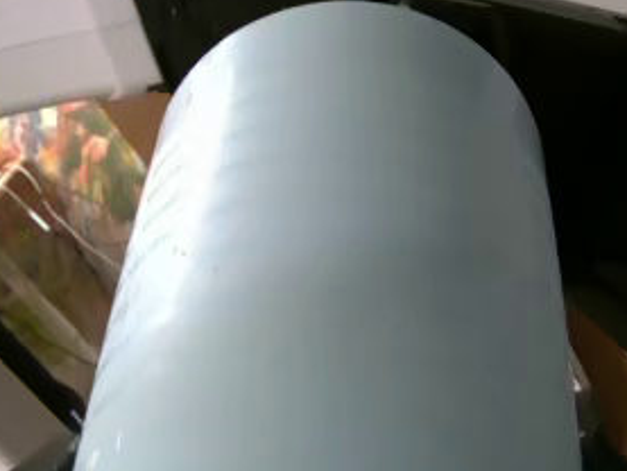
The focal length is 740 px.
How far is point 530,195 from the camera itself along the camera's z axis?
100 millimetres

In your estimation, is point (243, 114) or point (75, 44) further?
point (75, 44)

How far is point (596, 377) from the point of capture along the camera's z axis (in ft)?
1.759

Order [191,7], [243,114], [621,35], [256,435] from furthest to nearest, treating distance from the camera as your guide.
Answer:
[191,7]
[621,35]
[243,114]
[256,435]

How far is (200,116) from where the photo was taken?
0.333 feet

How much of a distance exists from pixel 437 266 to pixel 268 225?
0.064 feet

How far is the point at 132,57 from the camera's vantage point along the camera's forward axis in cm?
25.0

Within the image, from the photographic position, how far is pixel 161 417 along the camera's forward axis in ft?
0.238

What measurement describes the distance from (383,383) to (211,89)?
5.3 centimetres

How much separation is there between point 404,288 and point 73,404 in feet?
1.307

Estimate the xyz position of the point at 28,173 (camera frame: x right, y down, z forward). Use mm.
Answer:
(-963, -212, 2487)

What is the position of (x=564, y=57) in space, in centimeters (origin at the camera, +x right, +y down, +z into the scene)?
(5.6, -4.0, 16.2)

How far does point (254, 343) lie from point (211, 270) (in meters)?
0.011

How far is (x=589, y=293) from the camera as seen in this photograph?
0.168 m

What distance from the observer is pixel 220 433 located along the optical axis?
0.069m

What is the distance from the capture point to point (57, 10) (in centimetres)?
24.5

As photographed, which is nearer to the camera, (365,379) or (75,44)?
(365,379)

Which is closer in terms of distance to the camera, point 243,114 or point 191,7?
point 243,114

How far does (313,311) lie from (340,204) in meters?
0.014

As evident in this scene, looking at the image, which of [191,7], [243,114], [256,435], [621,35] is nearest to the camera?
[256,435]

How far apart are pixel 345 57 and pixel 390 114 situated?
12mm

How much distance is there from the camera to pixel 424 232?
83 millimetres

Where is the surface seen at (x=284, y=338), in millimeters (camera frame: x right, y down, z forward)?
(-3, 10, 74)
